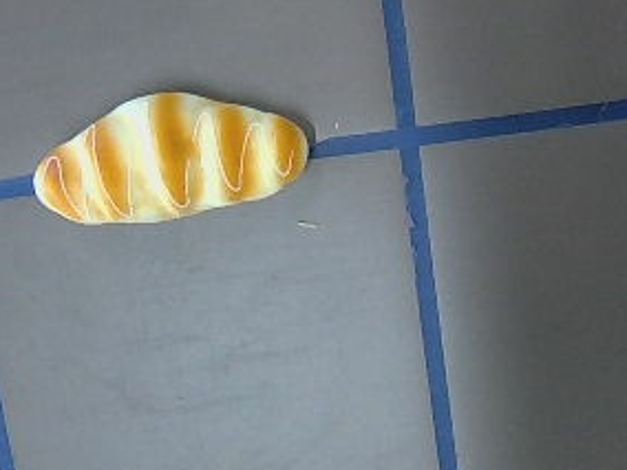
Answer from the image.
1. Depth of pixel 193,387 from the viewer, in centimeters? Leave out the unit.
55.9
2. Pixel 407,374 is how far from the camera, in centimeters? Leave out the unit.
54.5
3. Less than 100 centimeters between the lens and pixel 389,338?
Yes
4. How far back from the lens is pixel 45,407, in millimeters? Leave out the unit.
570
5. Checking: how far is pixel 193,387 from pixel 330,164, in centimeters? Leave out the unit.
14.1
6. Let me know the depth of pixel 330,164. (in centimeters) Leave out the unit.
53.1
